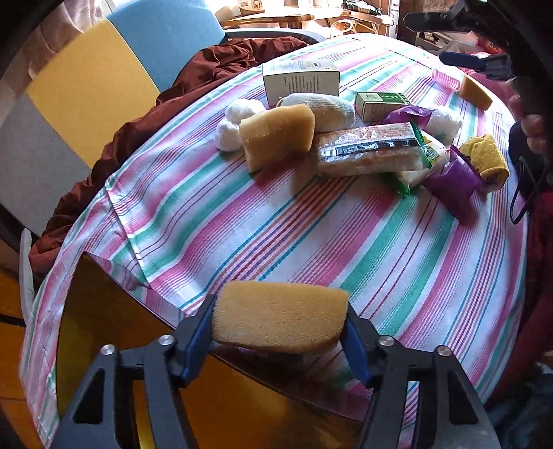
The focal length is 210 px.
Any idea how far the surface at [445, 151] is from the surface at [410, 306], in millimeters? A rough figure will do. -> 169 mm.
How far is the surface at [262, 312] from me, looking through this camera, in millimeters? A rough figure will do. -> 100 mm.
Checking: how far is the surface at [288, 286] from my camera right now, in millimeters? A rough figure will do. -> 104 mm.
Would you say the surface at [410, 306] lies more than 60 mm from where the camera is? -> Yep.
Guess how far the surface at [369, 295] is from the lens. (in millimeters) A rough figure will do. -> 141 mm.
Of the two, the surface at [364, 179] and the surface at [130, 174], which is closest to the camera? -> The surface at [364, 179].
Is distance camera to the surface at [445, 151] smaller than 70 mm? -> Nope.
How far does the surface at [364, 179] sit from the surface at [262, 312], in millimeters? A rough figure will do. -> 151 mm.
